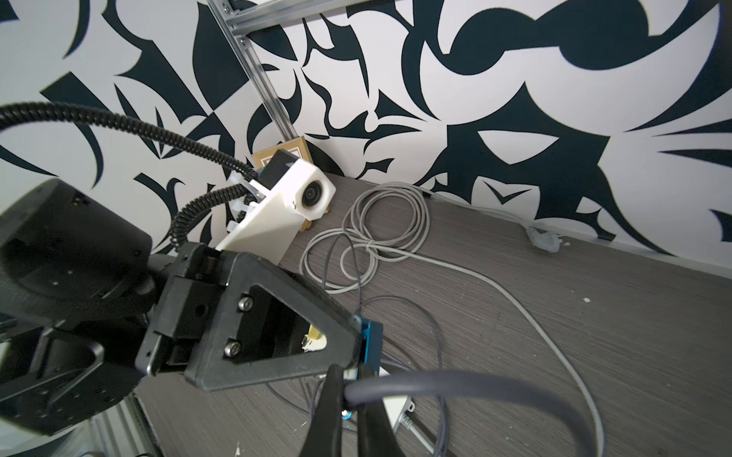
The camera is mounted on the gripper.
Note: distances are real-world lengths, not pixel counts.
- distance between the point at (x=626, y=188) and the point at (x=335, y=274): 517mm
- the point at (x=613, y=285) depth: 401mm
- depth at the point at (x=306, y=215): 178mm
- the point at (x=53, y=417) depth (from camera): 162mm
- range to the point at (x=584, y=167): 401mm
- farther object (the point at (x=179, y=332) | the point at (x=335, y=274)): the point at (x=335, y=274)
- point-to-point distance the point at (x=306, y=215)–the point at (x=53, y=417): 199mm
